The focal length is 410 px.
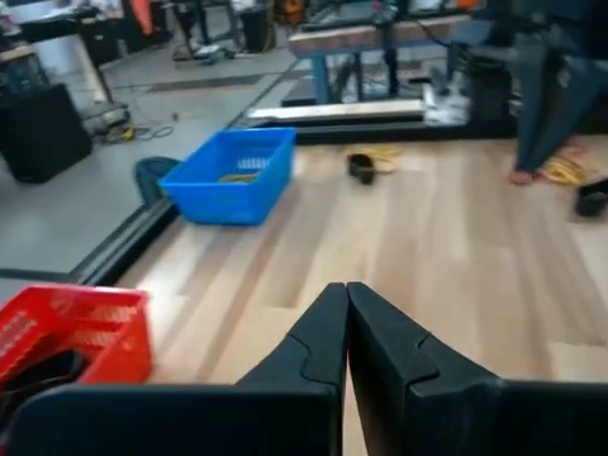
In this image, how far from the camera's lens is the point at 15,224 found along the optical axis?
99.65 inches

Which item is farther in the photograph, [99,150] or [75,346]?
[99,150]

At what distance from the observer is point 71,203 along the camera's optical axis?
2682mm

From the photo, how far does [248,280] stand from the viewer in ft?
1.206

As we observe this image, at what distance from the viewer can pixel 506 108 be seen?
52.0 cm

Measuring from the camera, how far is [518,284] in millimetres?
312

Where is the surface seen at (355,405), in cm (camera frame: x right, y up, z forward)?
(3.2, -10.9, 25.0)

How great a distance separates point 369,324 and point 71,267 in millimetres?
2276

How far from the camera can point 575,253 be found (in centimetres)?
33.0

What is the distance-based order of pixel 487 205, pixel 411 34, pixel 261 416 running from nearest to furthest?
pixel 261 416
pixel 487 205
pixel 411 34

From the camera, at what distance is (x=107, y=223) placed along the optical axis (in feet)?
7.762

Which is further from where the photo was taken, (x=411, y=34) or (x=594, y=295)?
(x=411, y=34)

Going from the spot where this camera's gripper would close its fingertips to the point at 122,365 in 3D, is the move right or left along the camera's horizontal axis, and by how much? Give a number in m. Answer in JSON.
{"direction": "left", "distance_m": 0.127}

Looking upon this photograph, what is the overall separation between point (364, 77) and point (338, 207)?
2478 millimetres

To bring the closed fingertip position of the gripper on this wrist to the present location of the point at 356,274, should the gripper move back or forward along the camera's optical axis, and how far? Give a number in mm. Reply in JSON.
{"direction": "forward", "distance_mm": 244}

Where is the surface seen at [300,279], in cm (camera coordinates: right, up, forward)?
(-0.3, -4.5, 35.9)

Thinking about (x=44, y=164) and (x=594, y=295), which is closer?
(x=594, y=295)

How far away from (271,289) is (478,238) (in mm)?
191

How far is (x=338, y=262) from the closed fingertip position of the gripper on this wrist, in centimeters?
26.1

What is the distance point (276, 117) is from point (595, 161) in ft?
1.516

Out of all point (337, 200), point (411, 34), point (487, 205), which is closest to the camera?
point (487, 205)

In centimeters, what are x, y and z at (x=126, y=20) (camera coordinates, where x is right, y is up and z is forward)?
(-222.6, 259.3, 515.8)

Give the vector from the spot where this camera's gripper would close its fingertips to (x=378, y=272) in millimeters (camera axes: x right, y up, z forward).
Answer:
(51, -18, 240)

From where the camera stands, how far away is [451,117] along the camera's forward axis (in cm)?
56.1

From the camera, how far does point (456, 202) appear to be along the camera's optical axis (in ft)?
1.391

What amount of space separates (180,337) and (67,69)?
4828 mm

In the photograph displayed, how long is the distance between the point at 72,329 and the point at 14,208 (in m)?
2.992
